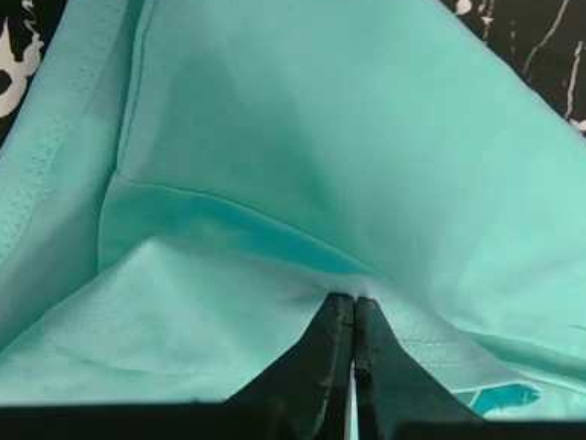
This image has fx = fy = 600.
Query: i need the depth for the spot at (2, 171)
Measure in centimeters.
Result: About 17.5 centimeters
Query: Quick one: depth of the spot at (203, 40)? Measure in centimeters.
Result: About 18.6 centimeters
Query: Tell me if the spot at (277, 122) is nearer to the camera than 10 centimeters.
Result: No
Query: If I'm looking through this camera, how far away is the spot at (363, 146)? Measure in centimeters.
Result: About 23.3 centimeters
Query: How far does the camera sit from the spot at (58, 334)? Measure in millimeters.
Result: About 194 millimeters
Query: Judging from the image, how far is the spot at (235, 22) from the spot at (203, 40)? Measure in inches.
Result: About 0.5 inches
